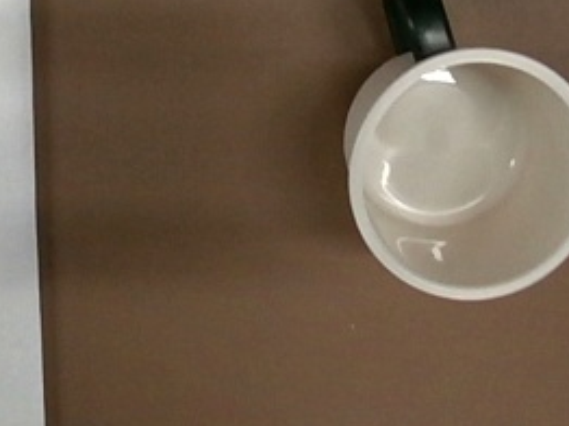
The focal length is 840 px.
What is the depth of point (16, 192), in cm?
39.8
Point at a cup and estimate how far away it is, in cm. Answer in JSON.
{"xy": [470, 144], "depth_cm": 39.0}
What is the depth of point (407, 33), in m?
0.341
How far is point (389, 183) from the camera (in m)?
0.395
